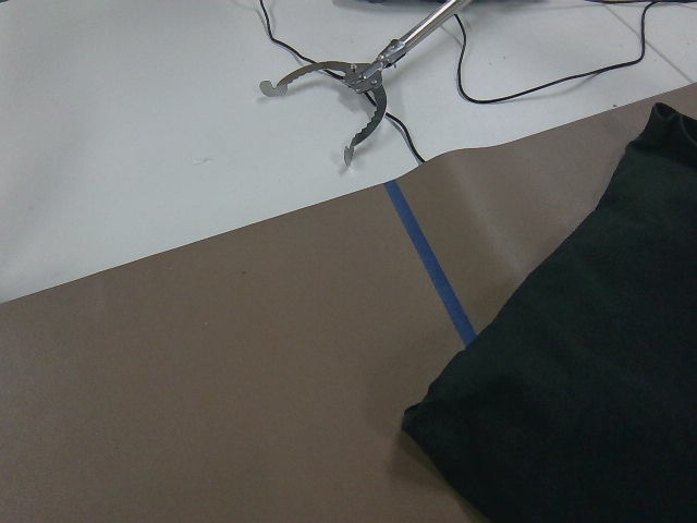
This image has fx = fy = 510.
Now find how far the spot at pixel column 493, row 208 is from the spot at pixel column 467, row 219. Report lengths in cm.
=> I get 2.2 cm.
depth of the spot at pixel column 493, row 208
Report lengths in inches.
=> The camera is 15.0 in from the spot at pixel column 493, row 208.
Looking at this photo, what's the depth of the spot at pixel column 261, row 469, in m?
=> I'd say 0.298 m.
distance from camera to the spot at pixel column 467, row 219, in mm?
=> Estimated at 377 mm.
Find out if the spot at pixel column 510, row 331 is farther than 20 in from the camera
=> nope
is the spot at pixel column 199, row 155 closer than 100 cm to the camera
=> yep
